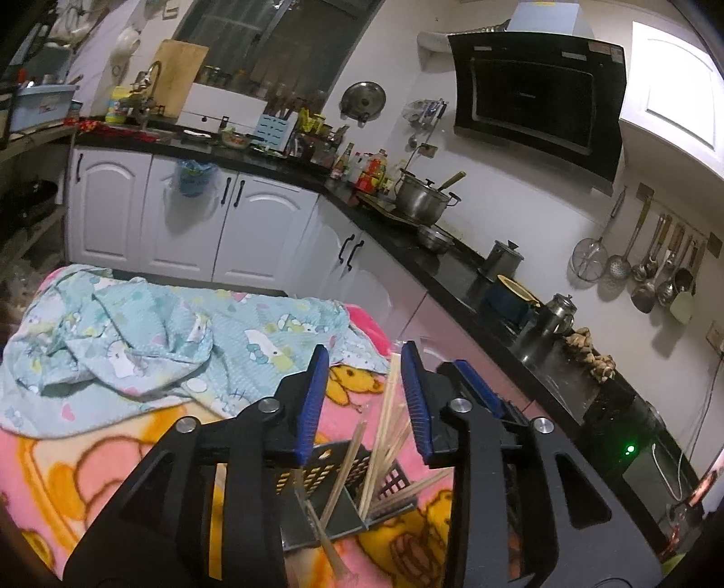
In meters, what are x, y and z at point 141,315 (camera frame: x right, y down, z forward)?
(-0.337, 0.042, 0.328)

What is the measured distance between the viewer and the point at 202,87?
1100mm

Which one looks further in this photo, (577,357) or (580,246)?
(580,246)

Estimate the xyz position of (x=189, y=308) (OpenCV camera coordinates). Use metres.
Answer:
(-0.273, 0.033, 0.382)

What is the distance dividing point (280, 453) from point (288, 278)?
147.1cm

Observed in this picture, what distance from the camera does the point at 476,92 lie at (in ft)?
3.376

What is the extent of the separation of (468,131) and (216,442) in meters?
1.622

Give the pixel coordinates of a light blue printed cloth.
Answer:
(150,343)

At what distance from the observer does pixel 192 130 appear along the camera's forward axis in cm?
120.6

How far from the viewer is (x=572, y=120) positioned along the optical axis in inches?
26.60

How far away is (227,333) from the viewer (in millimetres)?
409

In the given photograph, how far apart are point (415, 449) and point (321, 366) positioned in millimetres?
405

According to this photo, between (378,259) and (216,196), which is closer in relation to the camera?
(378,259)

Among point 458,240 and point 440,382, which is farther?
point 458,240

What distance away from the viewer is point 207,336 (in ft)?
1.241

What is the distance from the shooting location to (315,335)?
0.527 m

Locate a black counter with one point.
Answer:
(452,267)

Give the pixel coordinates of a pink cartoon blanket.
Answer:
(112, 457)

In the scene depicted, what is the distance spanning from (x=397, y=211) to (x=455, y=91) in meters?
1.045

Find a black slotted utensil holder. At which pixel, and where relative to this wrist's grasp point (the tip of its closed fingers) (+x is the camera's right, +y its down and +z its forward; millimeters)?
(334, 492), offset (-26, 160, 82)

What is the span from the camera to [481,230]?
47.41 inches
